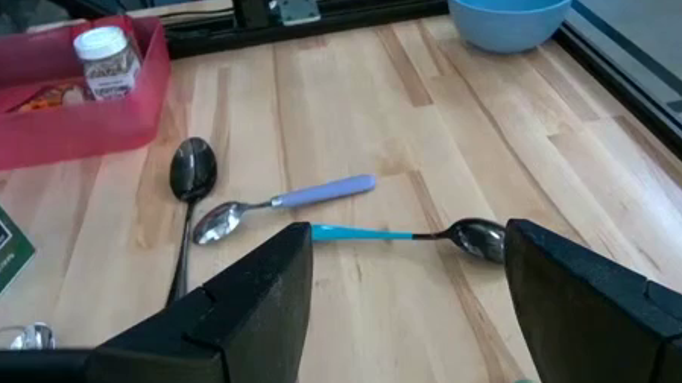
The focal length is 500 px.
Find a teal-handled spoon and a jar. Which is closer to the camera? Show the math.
Teal-handled spoon: at (474, 234), depth ~ 37.3 cm
Jar: at (107, 52), depth ~ 46.7 cm
Compare the depths: 37.3 < 46.7
Closer to the camera: teal-handled spoon
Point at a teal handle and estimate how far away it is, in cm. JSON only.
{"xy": [325, 233], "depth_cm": 39.6}
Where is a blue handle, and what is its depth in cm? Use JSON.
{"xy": [353, 184], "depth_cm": 43.8}
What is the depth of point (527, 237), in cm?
10.4
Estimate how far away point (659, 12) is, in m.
2.478
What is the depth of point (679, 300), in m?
0.072
